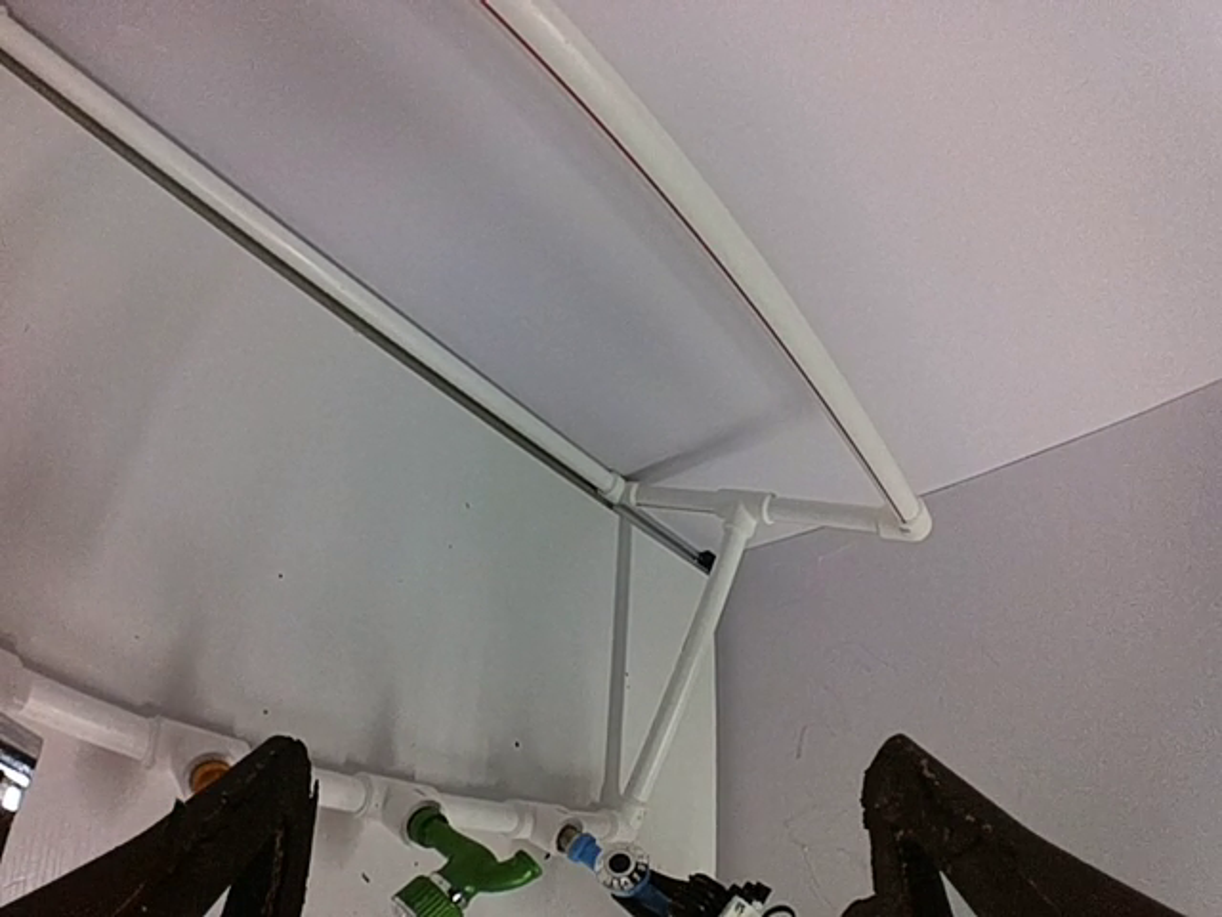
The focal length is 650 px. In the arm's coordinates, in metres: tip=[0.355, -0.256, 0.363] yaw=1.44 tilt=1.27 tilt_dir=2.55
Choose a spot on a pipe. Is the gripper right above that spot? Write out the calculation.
Pipe: at (537, 23)
Where the gripper would land: (86, 738)
Error right in the picture: about -0.026 m, ignoring height (the point only appears right of the landing spot because of the viewpoint)
Error up in the picture: about 0.255 m
Picture right, in the arm's axes = (cos(yaw), sin(yaw)) = (cos(1.44), sin(1.44)) = (0.130, 0.991)
Picture up, in the arm's axes = (-sin(yaw), cos(yaw)) = (-0.991, 0.130)
Move = error right * picture right + error up * picture up = -0.026 * (0.130, 0.991) + 0.255 * (-0.991, 0.130) = (-0.256, 0.007) m
Target = tip + move = (0.355, -0.256) + (-0.256, 0.007) = (0.099, -0.249) m
Distance to move = sqrt((-0.256)^2 + 0.007^2) = 0.256 m
Lined up (within 0.02 m)? 0.256 >= 0.02, so no
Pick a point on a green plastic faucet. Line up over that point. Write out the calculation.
Green plastic faucet: at (472, 870)
Where the gripper would land: (86, 738)
Error right in the picture: about 0.201 m
Error up in the picture: about -0.036 m
Picture right, in the arm's axes = (cos(yaw), sin(yaw)) = (cos(1.44), sin(1.44)) = (0.130, 0.991)
Picture up, in the arm's axes = (-sin(yaw), cos(yaw)) = (-0.991, 0.130)
Move = error right * picture right + error up * picture up = 0.201 * (0.130, 0.991) + (-0.036) * (-0.991, 0.130) = (0.062, 0.195) m
Target = tip + move = (0.355, -0.256) + (0.062, 0.195) = (0.417, -0.061) m
Distance to move = sqrt(0.062^2 + 0.195^2) = 0.205 m
Lined up to begin with (within 0.02 m)? 0.205 >= 0.02, so no
